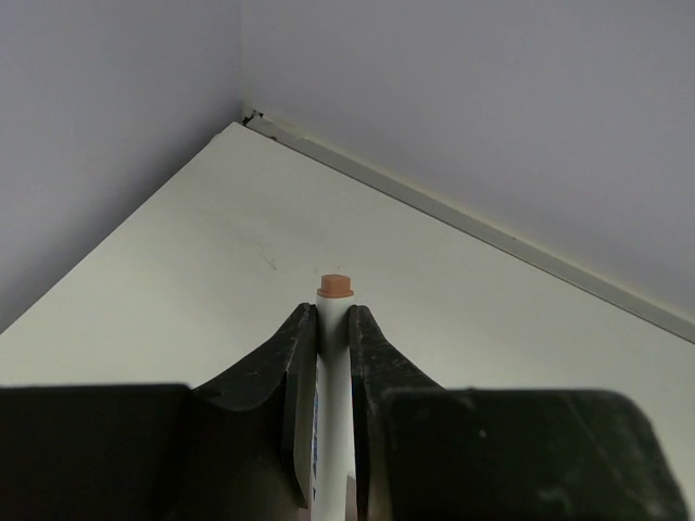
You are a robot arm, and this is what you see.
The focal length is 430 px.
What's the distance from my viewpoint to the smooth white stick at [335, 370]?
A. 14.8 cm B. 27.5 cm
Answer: A. 14.8 cm
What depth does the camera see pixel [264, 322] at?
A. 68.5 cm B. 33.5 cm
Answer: B. 33.5 cm
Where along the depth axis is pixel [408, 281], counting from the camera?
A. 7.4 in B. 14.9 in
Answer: B. 14.9 in
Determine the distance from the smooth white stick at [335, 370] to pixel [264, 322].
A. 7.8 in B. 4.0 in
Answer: A. 7.8 in
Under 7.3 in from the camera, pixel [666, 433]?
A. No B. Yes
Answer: A. No
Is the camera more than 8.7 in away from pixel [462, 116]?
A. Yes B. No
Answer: A. Yes
